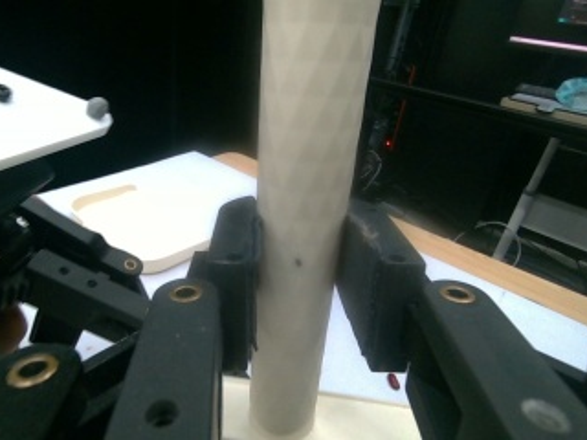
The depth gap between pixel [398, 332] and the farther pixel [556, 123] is 89.8 cm.
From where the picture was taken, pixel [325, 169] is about 8.3 cm away.
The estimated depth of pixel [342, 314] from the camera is 38.6 cm.
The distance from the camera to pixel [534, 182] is 154.9 cm.
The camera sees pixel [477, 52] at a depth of 169.5 cm.
